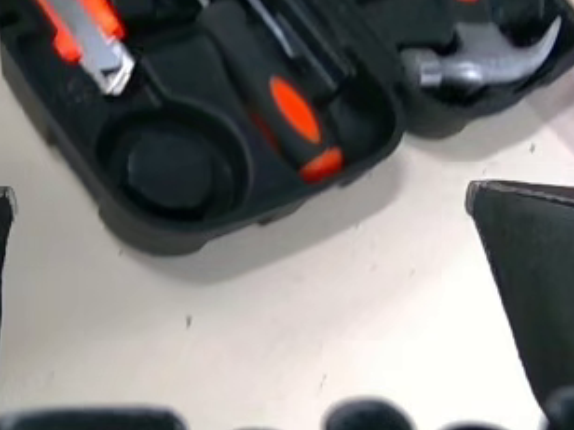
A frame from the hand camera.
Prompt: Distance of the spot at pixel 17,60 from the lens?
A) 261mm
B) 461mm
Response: A) 261mm

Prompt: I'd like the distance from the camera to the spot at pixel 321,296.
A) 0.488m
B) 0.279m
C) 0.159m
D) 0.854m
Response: B) 0.279m

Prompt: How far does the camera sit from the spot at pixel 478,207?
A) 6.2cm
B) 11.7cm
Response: B) 11.7cm

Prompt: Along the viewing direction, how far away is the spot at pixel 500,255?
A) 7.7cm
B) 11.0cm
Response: B) 11.0cm

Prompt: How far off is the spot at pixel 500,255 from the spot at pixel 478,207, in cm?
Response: 1.0cm.

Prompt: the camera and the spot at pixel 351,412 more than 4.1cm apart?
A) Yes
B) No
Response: A) Yes

